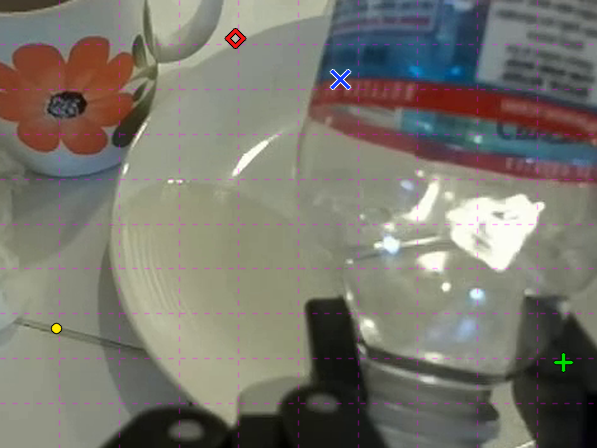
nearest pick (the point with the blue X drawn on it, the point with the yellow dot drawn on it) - The point with the blue X drawn on it.
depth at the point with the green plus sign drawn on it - 0.144 m.
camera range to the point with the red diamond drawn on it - 0.461 m.
